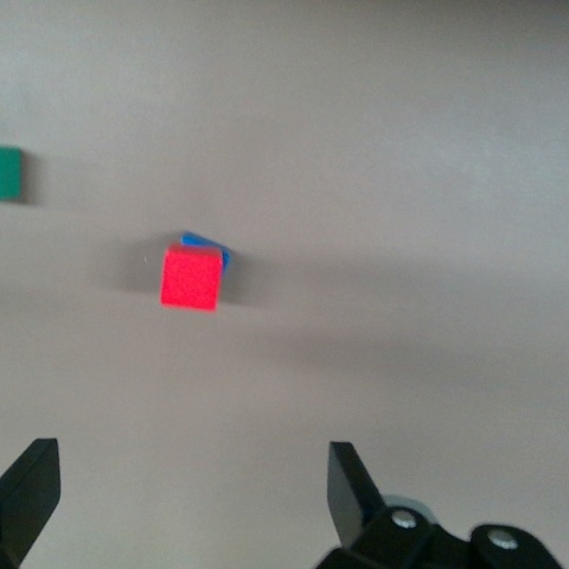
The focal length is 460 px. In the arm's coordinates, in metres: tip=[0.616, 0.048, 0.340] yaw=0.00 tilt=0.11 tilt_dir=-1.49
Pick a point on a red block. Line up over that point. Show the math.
Red block: at (191, 281)
Spot straight below the gripper: (211, 287)
Error right in the picture: about -0.018 m
Error up in the picture: about 0.006 m
Picture right, in the arm's axes = (cos(yaw), sin(yaw)) = (cos(0.00), sin(0.00)) = (1.000, 0.000)
Picture up, in the arm's axes = (-sin(yaw), cos(yaw)) = (0.000, 1.000)
Move = error right * picture right + error up * picture up = -0.018 * (1.000, 0.000) + 0.006 * (0.000, 1.000) = (-0.018, 0.006) m
Goal = tip + move = (0.616, 0.048) + (-0.018, 0.006) = (0.598, 0.054) m
Length of the move = sqrt((-0.018)^2 + 0.006^2) = 0.019 m
Lined up before moving (within 0.02 m)? 0.019 < 0.02, so yes
